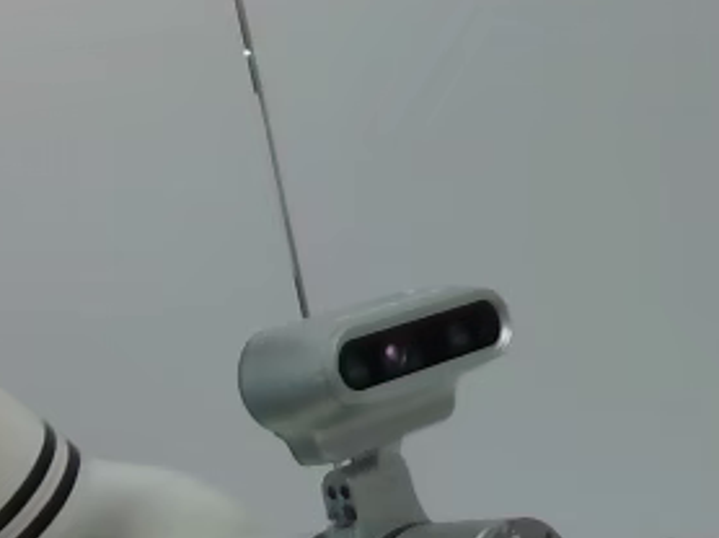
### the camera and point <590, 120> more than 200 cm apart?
no

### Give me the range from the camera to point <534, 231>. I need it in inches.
roughly 37.3 in

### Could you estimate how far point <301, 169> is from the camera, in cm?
roughly 92.1 cm

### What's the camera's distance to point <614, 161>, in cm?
roughly 95.4 cm

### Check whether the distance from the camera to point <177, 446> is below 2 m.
yes

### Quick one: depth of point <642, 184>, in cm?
roughly 95.8 cm

